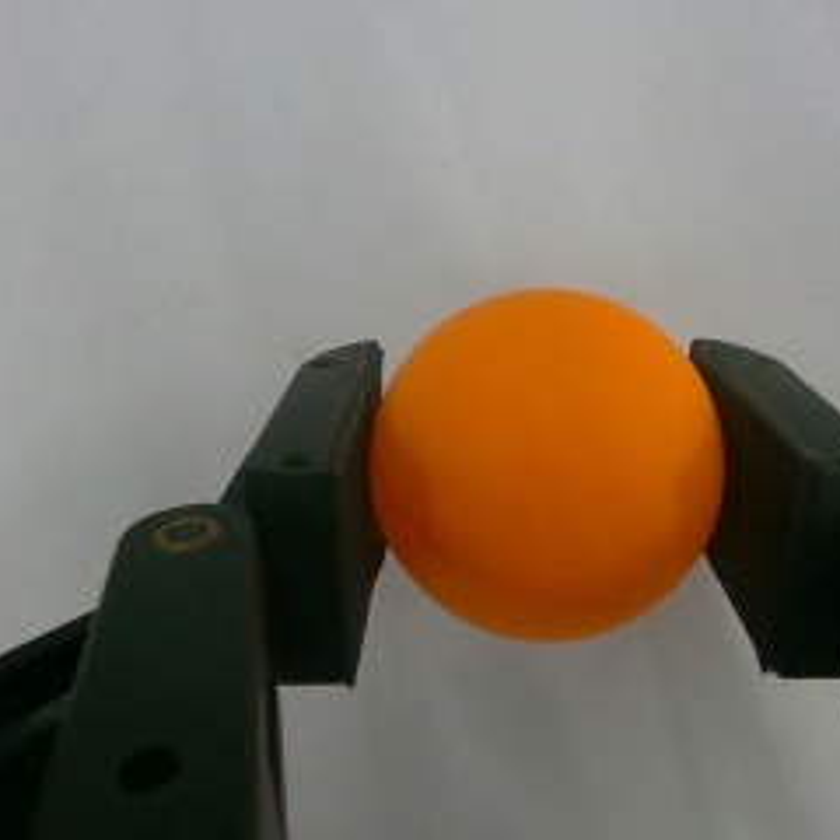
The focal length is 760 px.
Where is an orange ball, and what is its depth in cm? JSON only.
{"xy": [547, 456], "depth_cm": 8.3}
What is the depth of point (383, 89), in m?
0.139
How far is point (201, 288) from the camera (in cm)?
13.9
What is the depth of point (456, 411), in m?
0.085
